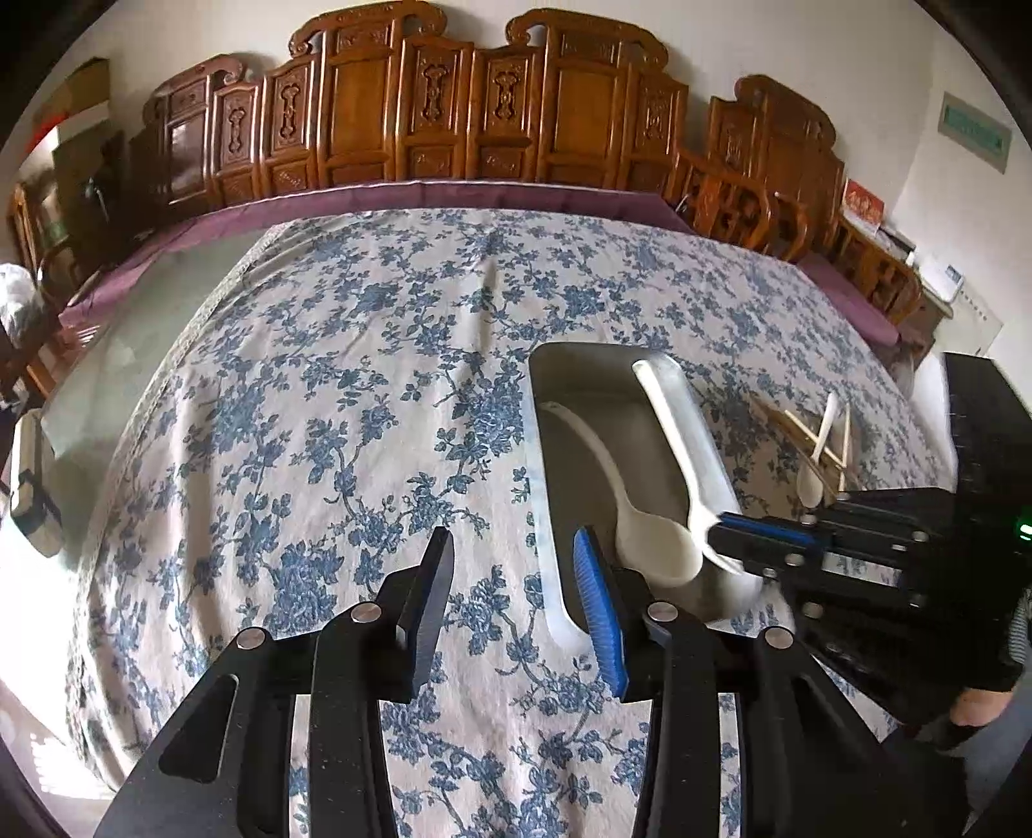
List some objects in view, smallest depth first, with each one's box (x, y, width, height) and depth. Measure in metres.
1. white spoon: [632, 359, 112, 215]; 0.227 m
2. white spoon: [539, 402, 164, 186]; 0.229 m
3. metal tray: [522, 342, 240, 311]; 0.291 m
4. blue floral tablecloth: [68, 210, 876, 628]; 0.314 m
5. carved wooden armchair: [765, 190, 50, 74]; 0.731 m
6. carved wooden armchair: [664, 149, 113, 102]; 0.835 m
7. purple seat cushion: [60, 180, 635, 147]; 0.988 m

